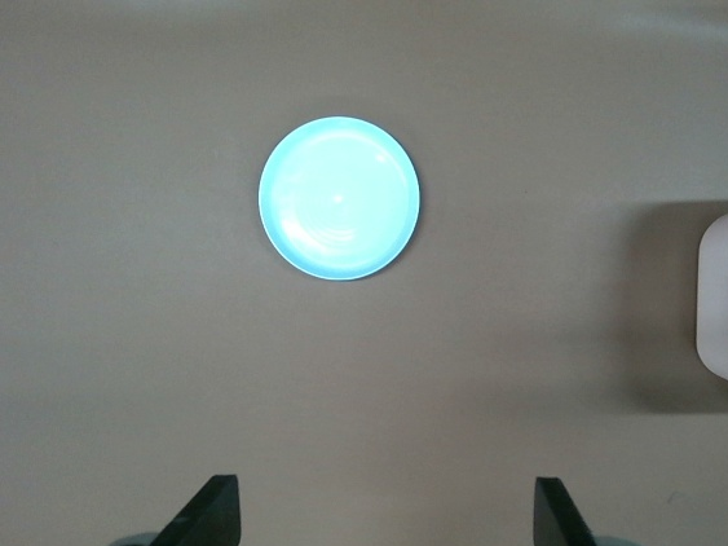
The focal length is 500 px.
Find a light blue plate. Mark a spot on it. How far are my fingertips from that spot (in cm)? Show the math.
Where the fingertips would meet: pixel (386, 505), depth ≈ 16.4 cm
Light blue plate: pixel (338, 188), depth ≈ 59.0 cm
Ahead = object depth − fingertip depth = 59.0 − 16.4 = 42.6 cm
Right of the fingertips ≈ -8.4 cm
Down from the fingertips ≈ -21.3 cm
Straight-line distance = √(ahead² + right² + down²) = √(42.6² + (-8.4)² + (-21.3)²) = 48.4 cm
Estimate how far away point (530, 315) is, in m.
0.605
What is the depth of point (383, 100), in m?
0.585
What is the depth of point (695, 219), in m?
0.596
